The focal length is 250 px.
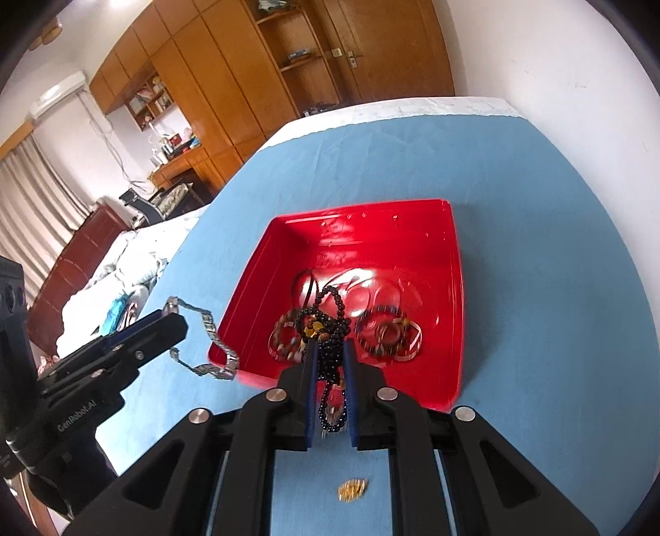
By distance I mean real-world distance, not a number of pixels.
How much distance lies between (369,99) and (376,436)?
2630mm

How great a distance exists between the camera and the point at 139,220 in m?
2.242

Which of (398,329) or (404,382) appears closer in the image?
(404,382)

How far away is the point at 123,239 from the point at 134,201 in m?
0.558

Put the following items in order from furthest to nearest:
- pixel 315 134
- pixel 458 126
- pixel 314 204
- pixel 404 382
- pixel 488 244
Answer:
pixel 315 134
pixel 458 126
pixel 314 204
pixel 488 244
pixel 404 382

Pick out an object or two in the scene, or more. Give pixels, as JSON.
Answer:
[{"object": "bead necklace", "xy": [330, 322]}]

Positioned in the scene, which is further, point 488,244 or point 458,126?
point 458,126

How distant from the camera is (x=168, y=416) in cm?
27.9

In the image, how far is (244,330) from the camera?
298 millimetres

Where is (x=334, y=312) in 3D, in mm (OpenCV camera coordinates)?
(6, 37, 298)

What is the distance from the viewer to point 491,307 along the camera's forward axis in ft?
0.772

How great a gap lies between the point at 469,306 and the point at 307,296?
0.654 ft

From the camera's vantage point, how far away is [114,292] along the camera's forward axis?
1.011 metres

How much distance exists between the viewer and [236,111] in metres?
1.709

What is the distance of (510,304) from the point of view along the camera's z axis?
229mm

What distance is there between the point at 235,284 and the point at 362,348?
0.800ft

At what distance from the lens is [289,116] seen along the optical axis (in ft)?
5.652

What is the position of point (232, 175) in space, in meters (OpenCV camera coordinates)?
(-0.997, -1.097, 2.315)
